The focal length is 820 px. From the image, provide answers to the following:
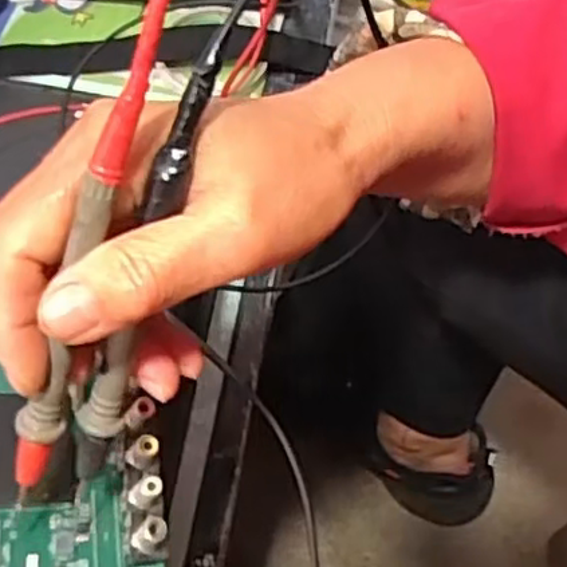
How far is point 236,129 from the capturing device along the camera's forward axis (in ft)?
0.76

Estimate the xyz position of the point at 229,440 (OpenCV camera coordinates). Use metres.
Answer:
(-0.034, 0.091, 0.517)

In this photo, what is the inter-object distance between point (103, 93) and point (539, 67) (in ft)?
1.18

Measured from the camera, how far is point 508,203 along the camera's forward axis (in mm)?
324

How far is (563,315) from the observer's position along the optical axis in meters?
0.42

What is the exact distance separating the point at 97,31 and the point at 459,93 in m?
0.39

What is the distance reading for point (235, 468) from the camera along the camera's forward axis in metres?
0.51

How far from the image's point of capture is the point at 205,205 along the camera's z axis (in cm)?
22.5

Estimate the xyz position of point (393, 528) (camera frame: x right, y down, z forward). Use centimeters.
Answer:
(9.3, 20.6, 76.8)

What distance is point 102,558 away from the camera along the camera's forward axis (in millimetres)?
294

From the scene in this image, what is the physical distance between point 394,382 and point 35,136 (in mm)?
331

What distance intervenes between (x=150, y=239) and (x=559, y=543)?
629 mm

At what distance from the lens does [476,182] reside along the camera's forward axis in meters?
0.32

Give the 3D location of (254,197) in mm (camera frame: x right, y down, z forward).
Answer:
(-8, -24, 225)

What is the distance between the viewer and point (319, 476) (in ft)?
2.53

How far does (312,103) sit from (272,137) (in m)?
0.03

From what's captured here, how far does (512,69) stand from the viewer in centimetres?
29.3
